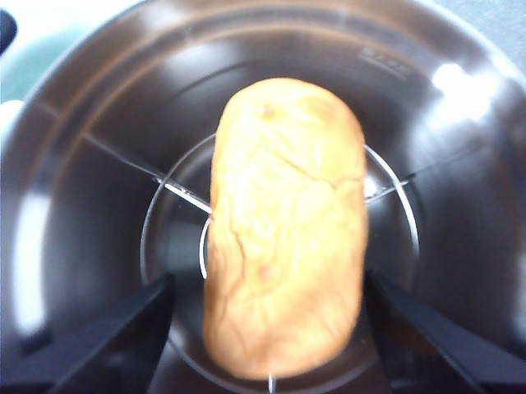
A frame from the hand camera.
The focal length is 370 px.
Prompt: In the real world, how wide is the potato?
A: 1.8 inches
B: 1.1 inches
Response: A

Prompt: What's the camera depth reading for the potato?
A: 3.9 inches
B: 1.9 inches
Response: A

Prompt: Next: overall length of the potato.
A: 0.7 inches
B: 3.3 inches
C: 1.5 inches
Response: B

